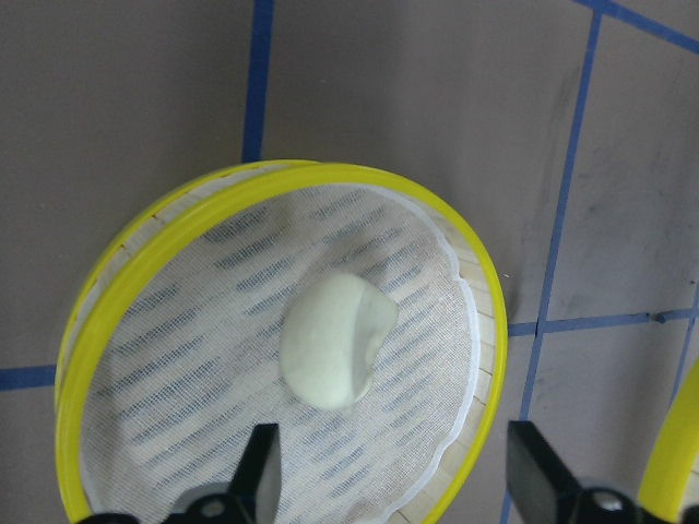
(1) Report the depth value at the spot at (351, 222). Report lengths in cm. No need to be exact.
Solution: The distance from the camera to the spot at (351, 222) is 26cm.
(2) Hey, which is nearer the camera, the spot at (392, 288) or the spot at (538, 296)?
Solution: Of the spot at (392, 288) and the spot at (538, 296), nearest the camera position is the spot at (392, 288).
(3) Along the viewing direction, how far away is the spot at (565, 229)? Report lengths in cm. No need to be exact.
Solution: The distance from the camera to the spot at (565, 229) comes out to 37cm.
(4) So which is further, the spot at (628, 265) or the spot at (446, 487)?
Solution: Comparing how far the spot at (628, 265) and the spot at (446, 487) are from the camera, the farther is the spot at (628, 265).
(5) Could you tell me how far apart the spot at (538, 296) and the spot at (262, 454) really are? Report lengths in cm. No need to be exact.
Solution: The estimated distance from the spot at (262, 454) to the spot at (538, 296) is 29cm.
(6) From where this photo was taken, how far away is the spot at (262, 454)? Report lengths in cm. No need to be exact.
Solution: The z-distance from the camera to the spot at (262, 454) is 13cm.
